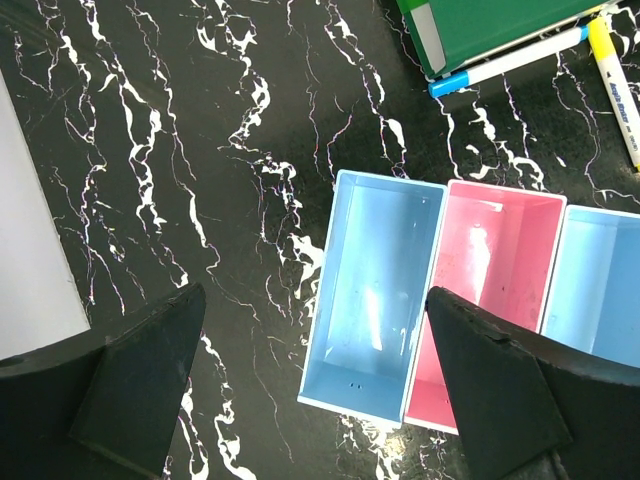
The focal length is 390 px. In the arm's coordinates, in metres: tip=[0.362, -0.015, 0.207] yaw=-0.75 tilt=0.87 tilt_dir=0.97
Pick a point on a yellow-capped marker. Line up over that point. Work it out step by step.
Yellow-capped marker: pixel (610, 67)
Going straight down, the gripper lands at: (356, 264)
Offset right in the image ~ 0.194 m
Offset up in the image ~ 0.156 m
Image right, in the arm's axes = (cos(yaw), sin(yaw)) = (cos(-0.75), sin(-0.75)) = (0.732, -0.682)
Image up, in the arm's axes = (-sin(yaw), cos(yaw)) = (0.682, 0.732)
Move = offset right * image right + offset up * image up = 0.194 * (0.732, -0.682) + 0.156 * (0.682, 0.732) = (0.248, -0.018) m
New position = tip + move = (0.362, -0.015) + (0.248, -0.018) = (0.610, -0.033) m
Distance to move = sqrt(0.248**2 + (-0.018)**2) = 0.249 m
Lined up before moving (within 0.02 m)? 0.249 >= 0.02, so no
